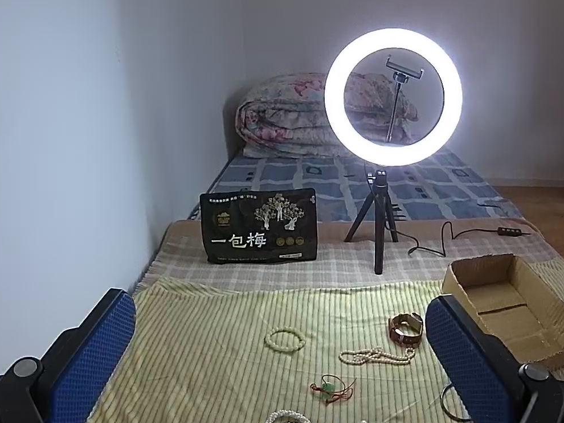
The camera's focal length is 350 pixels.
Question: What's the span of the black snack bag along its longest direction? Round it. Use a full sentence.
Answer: The object referred to as the black snack bag is roughly 24cm long.

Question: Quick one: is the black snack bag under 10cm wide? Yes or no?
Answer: No

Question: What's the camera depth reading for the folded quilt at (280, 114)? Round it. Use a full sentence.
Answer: The depth of the folded quilt is 137cm.

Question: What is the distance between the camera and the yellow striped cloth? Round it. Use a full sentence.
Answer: Relative to the camera, the yellow striped cloth sits at a depth of 40cm.

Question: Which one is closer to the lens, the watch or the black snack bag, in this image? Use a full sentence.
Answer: Of the two, the watch and the black snack bag, the one nearest the camera is the watch.

